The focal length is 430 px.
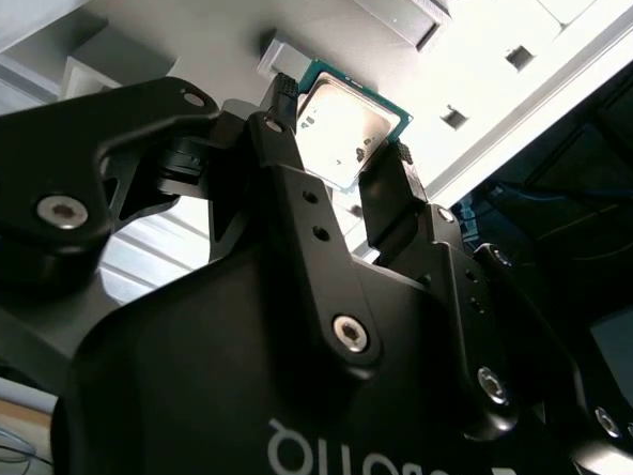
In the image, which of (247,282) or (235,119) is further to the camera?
(235,119)

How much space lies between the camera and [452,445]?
2.84 inches

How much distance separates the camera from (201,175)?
0.111 metres

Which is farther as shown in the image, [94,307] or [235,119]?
[235,119]

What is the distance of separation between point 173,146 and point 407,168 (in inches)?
3.05

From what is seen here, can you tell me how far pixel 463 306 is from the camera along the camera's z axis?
9.1cm

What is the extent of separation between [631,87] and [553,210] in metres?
0.376

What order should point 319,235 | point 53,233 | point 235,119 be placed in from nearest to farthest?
point 53,233
point 319,235
point 235,119

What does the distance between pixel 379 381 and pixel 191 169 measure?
0.070 metres

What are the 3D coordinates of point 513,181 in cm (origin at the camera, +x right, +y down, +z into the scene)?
(55.7, -15.9, 120.1)

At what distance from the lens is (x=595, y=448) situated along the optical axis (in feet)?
0.282

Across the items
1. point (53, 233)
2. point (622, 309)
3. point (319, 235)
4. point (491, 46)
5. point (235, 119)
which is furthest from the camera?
point (622, 309)

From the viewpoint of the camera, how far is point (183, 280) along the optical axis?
7.2cm

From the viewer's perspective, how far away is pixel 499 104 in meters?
0.214

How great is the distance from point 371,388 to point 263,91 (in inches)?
6.73

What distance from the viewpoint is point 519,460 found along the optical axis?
0.078 metres

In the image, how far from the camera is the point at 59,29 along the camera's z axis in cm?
19.1

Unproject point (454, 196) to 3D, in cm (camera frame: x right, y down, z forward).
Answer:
(8.2, -2.4, 25.1)

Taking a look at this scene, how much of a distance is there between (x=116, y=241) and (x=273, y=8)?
199 millimetres

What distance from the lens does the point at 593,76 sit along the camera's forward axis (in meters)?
0.199

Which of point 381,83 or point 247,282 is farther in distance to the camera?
point 381,83

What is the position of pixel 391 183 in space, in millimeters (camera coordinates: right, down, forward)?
(26, -18, 145)

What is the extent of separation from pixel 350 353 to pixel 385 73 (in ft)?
0.536
